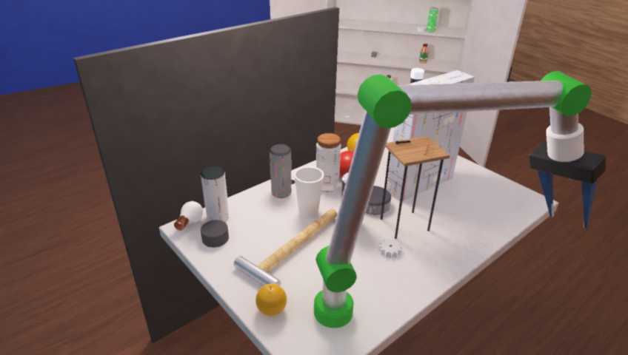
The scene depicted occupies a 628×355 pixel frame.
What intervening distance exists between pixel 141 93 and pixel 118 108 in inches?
2.75

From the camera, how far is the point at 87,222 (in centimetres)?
225.2

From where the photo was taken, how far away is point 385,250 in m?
1.01

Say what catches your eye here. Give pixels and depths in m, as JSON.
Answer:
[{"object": "can", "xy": [215, 193], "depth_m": 1.049}, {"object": "cap", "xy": [215, 233], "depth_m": 1.026}, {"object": "gear", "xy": [390, 248], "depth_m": 1.019}]

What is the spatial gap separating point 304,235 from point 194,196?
1.998 feet

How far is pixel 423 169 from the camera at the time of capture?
1179 mm

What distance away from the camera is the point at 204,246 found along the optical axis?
1.03 metres

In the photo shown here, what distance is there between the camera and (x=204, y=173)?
1.04 meters

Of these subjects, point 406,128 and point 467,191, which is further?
point 467,191

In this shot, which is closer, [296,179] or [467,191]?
[296,179]

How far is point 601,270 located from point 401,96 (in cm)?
188.7

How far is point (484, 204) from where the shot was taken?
3.888 ft

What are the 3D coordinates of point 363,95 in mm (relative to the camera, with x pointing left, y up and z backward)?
(-70, 117, -660)

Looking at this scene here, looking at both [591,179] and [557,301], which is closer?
[591,179]

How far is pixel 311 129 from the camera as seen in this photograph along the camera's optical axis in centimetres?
174.3

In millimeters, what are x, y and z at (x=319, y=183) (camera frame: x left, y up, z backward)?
(-13, -15, -1071)

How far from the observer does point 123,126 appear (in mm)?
1253

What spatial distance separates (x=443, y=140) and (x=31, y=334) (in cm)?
161.8
